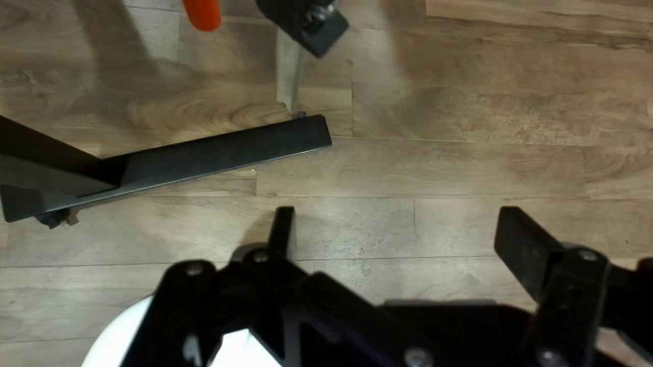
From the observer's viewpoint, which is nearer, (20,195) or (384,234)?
(20,195)

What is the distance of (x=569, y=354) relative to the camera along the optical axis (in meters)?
0.071

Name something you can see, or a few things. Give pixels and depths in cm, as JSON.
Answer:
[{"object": "floor", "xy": [510, 167], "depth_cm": 100.9}]

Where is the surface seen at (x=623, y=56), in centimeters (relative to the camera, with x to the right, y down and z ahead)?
(88.6, -38.5, 112.7)

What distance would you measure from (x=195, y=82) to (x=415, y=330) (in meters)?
0.928

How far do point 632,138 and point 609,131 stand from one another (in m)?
0.078

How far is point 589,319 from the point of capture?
83mm

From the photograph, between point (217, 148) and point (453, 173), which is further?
point (453, 173)

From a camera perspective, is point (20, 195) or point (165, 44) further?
point (165, 44)

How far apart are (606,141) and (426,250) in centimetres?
63.4

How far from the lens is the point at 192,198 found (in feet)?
2.829

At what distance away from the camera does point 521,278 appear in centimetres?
14.1

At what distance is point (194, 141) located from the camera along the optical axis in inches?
31.09

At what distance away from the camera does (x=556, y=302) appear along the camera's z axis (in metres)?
0.089

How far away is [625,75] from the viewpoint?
111.9 centimetres

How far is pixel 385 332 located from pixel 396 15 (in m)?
1.073

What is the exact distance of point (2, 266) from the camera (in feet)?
2.558

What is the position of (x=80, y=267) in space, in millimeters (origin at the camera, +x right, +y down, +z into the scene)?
(-533, 178, 804)
